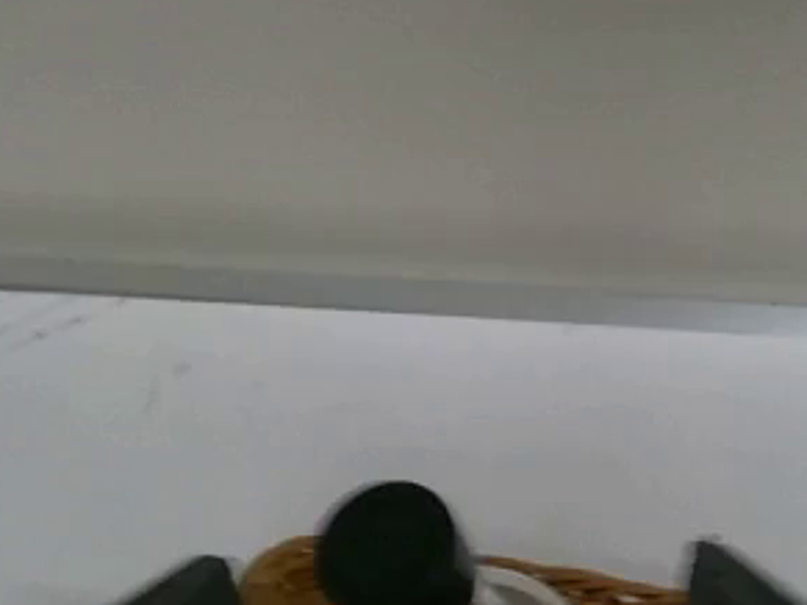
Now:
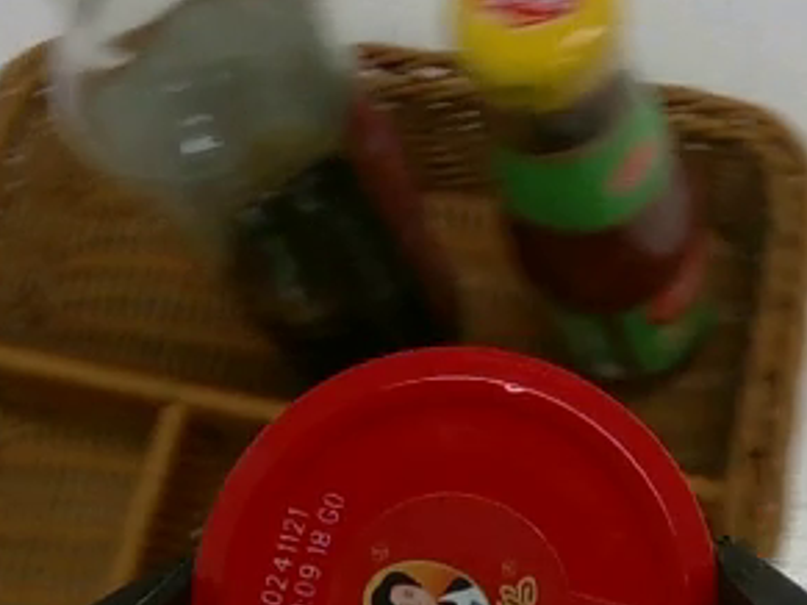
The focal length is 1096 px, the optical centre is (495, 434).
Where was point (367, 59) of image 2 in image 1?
[570, 582]
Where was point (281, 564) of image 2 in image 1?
moved
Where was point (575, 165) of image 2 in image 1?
out of view
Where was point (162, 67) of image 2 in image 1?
out of view
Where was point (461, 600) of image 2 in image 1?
out of view
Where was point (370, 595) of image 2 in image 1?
out of view
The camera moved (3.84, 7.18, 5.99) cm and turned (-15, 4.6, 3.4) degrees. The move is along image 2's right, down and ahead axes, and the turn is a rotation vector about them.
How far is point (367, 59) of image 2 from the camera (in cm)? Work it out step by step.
Same point in image 1: (570, 582)
Lens distortion: small
With the camera's turn undone = (570, 582) rotated by (15, -4.6, -3.4) degrees = (481, 291)
Shift in y = 291 - 59 = 232 px
Pixels from centre = 291 - 434 = -143 px
Depth = (focal length * move down - pixels from centre * move ahead) / shift = (1096 * 7.18 - (-143) * 5.99) / 232 = (7869.28 - (-856.57)) / 232 = 8725.85 / 232 = 37.6 cm
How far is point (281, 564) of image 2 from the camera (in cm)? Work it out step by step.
Same point in image 1: it moved, so can't triangulate
Depth: about 13.3 cm
